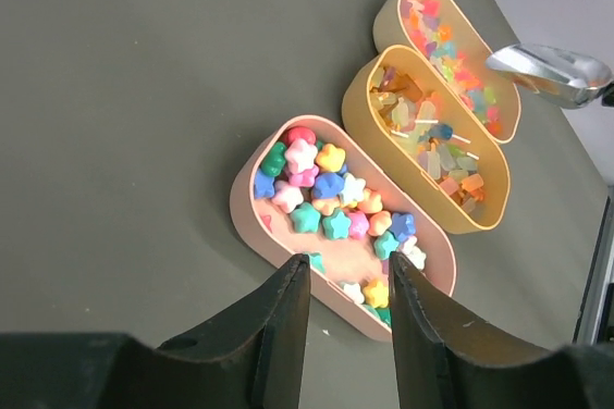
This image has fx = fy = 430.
**Question:** Edge to edge, how wide is the shiny metal scoop at [565, 77]? Roughly is fine.
**Answer:** 0.05m.

**Question:** How long is the shiny metal scoop at [565, 77] at its longest point? Roughly is fine.
**Answer:** 0.10m.

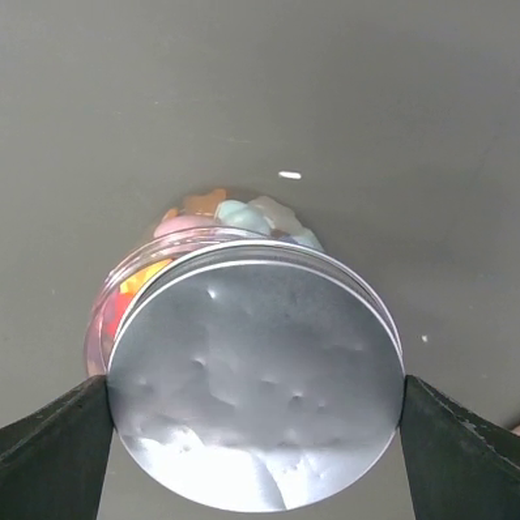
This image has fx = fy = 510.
**Question:** Edge to edge, how wide is the silver disc lid at [255, 375]? Roughly is fine.
**Answer:** 0.08m.

